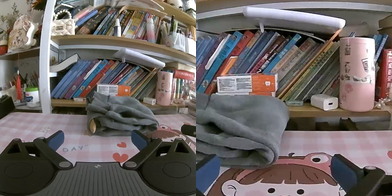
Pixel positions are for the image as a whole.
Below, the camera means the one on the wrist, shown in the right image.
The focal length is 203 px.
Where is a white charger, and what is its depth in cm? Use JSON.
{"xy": [324, 102], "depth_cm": 42.8}
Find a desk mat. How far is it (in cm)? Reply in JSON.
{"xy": [376, 145], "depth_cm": 33.9}
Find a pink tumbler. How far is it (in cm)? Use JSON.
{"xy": [357, 74], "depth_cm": 39.2}
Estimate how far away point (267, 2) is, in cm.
48.0
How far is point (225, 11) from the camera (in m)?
0.52
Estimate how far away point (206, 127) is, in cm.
30.0
